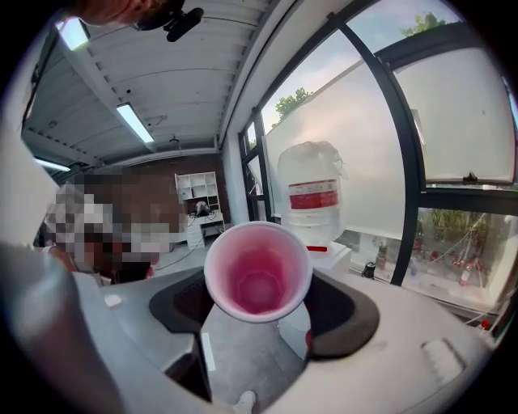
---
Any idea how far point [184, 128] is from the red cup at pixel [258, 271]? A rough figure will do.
~11ft
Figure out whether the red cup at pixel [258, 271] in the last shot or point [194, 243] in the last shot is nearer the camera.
the red cup at pixel [258, 271] in the last shot
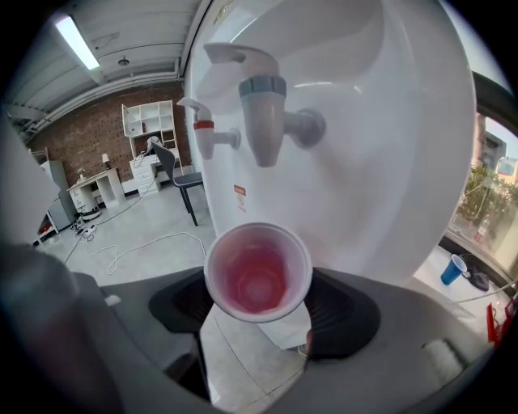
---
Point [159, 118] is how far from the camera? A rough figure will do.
~6ft
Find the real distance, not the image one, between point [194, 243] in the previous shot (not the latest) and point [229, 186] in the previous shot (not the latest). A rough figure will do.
~6ft
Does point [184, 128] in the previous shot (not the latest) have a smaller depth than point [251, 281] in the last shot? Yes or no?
no
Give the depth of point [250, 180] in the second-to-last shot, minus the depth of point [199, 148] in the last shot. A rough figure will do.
8ft
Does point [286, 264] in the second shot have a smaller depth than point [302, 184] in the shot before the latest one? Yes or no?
yes
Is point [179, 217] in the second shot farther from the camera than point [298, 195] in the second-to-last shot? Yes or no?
yes
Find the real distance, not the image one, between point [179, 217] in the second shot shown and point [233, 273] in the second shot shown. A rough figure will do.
~5ft
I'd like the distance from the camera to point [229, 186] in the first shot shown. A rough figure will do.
~10ft
